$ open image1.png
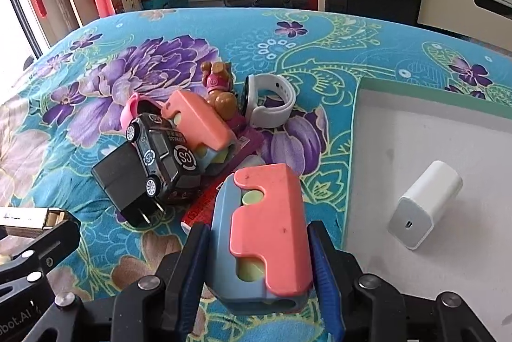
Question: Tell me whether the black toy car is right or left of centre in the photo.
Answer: left

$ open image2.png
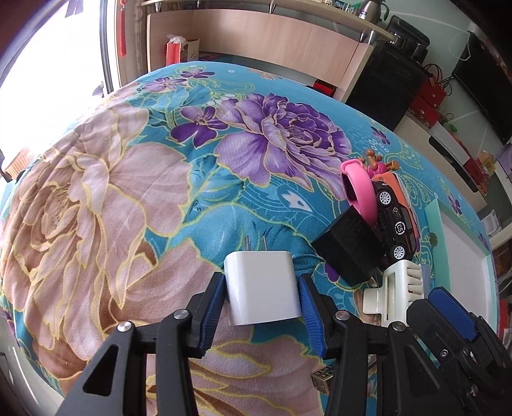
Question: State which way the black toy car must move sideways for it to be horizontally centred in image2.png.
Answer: left

